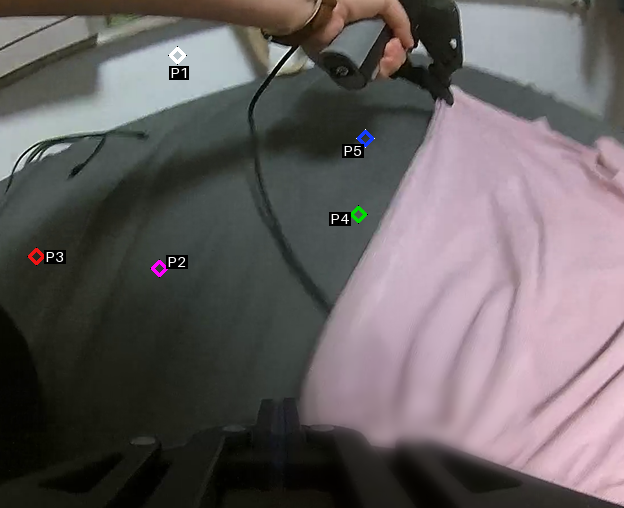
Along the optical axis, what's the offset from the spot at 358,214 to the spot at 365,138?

The spot at 365,138 sits 4.2 inches further back.

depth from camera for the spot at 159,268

11.6 inches from the camera.

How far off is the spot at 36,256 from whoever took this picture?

Its depth is about 12.9 inches.

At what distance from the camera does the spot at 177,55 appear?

Roughly 22.8 inches.

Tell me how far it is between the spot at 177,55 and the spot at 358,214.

Roughly 17.4 inches.

